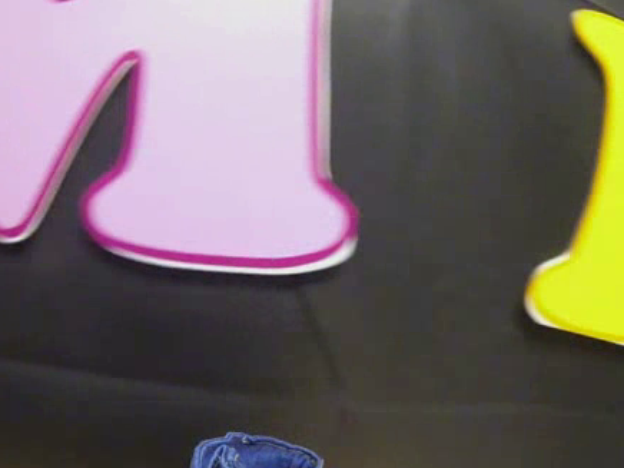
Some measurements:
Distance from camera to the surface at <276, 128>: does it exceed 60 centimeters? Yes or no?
No.
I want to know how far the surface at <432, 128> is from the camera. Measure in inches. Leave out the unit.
15.1
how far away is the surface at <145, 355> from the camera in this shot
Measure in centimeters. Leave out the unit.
36.8
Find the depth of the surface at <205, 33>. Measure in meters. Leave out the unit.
0.332
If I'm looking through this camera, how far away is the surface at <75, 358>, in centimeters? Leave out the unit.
35.4
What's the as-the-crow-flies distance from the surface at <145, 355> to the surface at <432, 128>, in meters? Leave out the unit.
0.340
